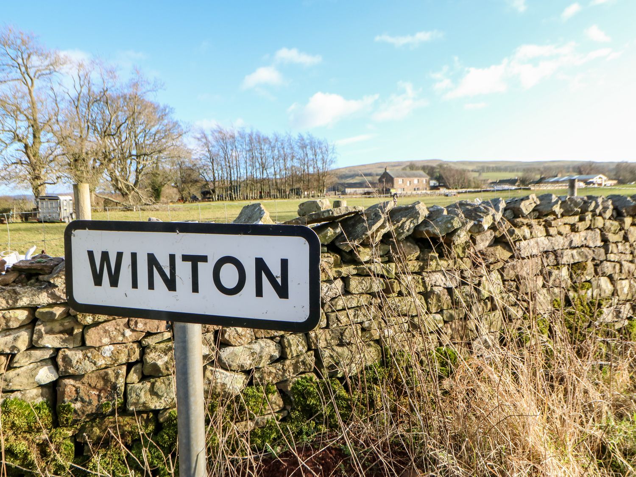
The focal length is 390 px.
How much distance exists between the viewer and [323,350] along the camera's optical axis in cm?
323

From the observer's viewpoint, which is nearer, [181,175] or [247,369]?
[247,369]

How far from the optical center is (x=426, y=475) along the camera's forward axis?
6.32 feet

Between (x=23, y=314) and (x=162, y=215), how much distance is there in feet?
51.2

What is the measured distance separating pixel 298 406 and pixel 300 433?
8.9 inches

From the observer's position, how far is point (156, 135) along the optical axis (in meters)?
24.7

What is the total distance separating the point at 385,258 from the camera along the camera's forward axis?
3.48 m

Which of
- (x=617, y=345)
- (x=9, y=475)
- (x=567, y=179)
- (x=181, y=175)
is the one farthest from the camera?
(x=181, y=175)

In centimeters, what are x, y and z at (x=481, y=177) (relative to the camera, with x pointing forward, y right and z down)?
(998, 413, -156)

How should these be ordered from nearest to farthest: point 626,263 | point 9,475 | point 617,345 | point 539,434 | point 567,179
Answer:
1. point 539,434
2. point 9,475
3. point 617,345
4. point 626,263
5. point 567,179

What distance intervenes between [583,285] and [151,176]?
2618 cm

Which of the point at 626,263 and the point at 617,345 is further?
the point at 626,263

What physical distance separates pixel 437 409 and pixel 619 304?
3.99 meters

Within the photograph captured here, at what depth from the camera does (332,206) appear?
3750 millimetres

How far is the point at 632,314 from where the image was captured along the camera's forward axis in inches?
202

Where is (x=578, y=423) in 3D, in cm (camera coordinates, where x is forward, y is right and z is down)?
(226, 149, 106)

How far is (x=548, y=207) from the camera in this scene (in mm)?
4348

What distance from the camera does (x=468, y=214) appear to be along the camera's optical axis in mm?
3861

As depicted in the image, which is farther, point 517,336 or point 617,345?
point 617,345

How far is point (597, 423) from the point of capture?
7.45 feet

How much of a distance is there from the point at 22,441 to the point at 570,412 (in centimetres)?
328

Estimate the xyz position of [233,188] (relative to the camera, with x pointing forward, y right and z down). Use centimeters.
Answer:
(2520, -538, -320)

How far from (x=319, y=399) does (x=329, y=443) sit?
0.44m
